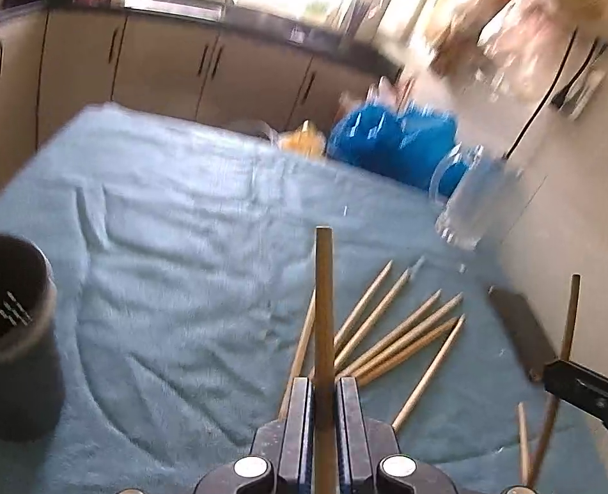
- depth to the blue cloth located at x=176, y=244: 362 mm
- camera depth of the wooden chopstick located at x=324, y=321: 129 mm
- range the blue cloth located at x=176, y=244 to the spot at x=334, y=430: 293 mm
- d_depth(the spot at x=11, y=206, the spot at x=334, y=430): 207 mm
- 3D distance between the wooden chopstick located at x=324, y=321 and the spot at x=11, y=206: 361 mm
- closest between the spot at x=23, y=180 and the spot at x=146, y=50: the spot at x=23, y=180
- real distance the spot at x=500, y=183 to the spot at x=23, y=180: 633 mm
